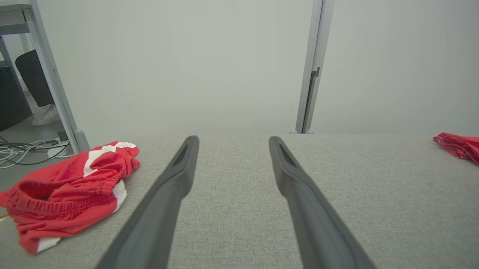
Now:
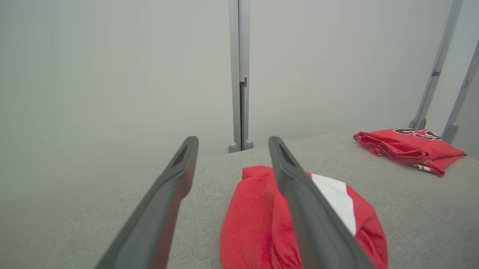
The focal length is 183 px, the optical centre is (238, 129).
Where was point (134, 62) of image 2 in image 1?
[222, 44]
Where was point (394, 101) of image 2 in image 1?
out of view
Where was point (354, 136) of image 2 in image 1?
[434, 138]
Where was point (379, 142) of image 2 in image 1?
[464, 144]
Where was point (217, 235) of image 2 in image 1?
hidden
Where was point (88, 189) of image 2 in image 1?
[183, 137]
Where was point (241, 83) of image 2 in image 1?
[313, 72]
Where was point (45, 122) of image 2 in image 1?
[149, 87]
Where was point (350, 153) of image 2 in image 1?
[427, 151]
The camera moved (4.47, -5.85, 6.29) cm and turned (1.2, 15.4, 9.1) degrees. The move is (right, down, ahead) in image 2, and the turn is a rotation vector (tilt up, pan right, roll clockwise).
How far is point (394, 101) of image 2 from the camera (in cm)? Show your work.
In image 1: out of view, so can't triangulate
Depth ≈ 96.1 cm
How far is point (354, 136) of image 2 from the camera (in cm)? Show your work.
In image 1: (434, 138)
Lens distortion: too large to triangulate
Depth ≈ 49.9 cm
